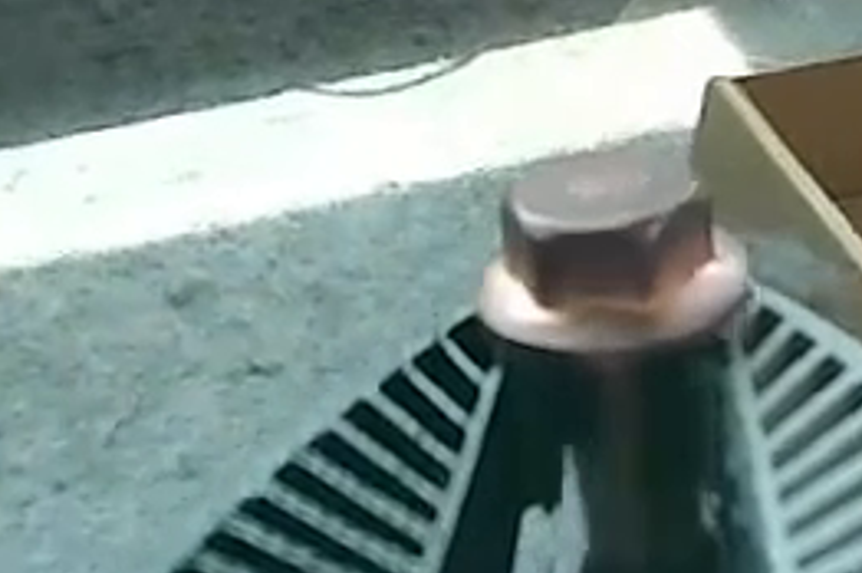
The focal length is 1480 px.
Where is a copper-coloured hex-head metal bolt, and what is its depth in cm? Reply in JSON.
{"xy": [616, 265], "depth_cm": 10.8}
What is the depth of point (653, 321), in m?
0.109
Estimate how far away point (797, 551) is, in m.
0.089
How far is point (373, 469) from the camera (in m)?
0.102
